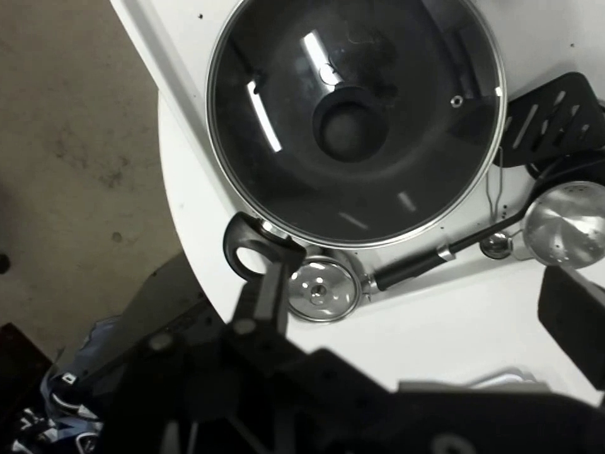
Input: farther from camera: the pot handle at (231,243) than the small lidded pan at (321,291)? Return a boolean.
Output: false
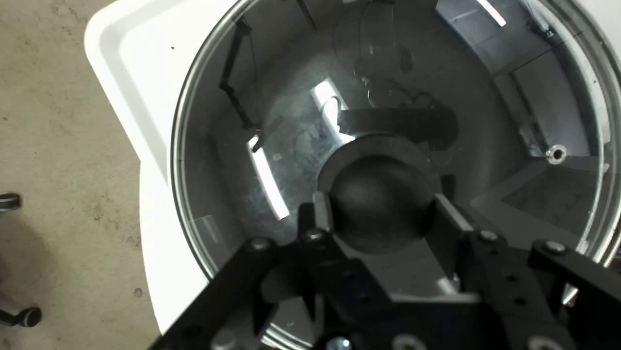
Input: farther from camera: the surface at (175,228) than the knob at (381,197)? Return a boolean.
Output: true
